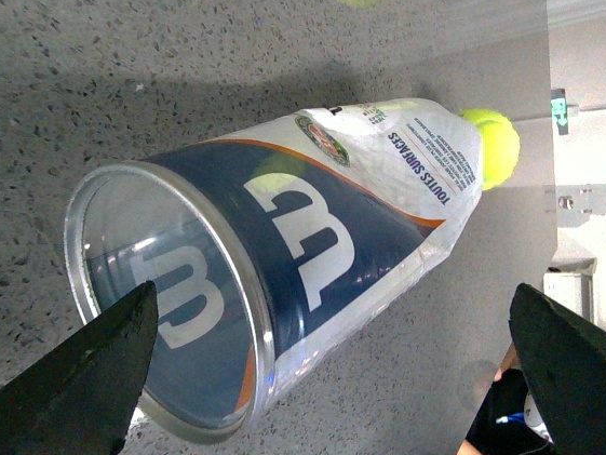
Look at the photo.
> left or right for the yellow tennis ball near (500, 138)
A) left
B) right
B) right
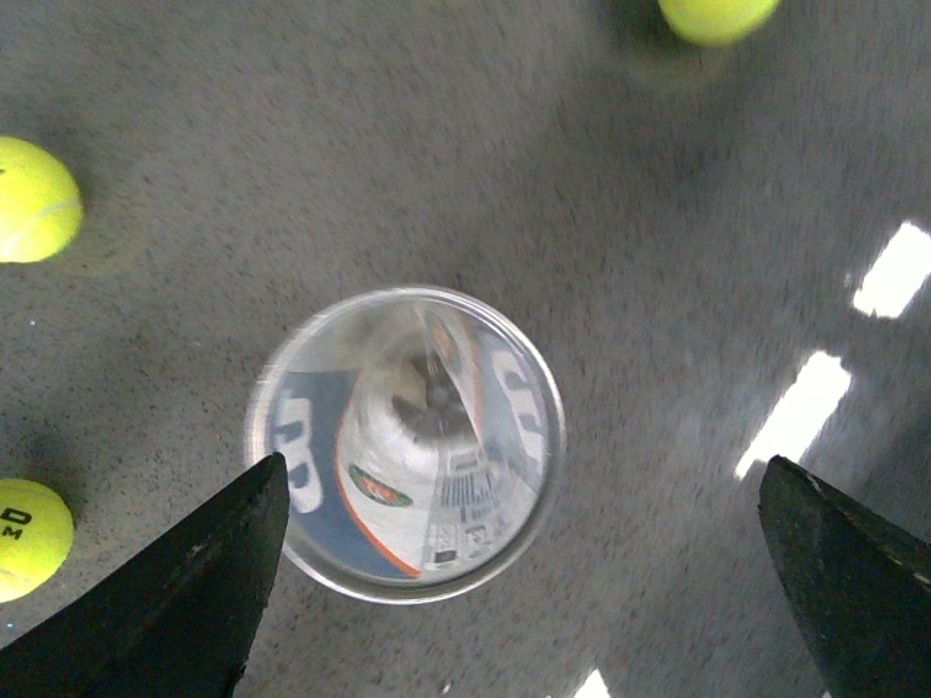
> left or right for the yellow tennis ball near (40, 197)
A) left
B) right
A) left
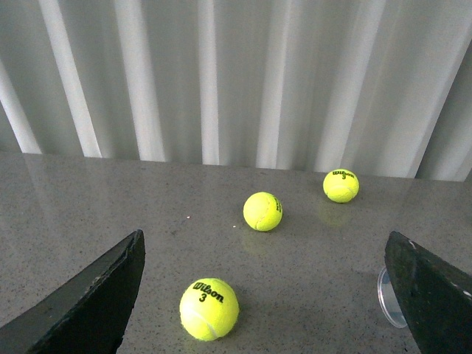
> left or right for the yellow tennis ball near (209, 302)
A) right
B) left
B) left
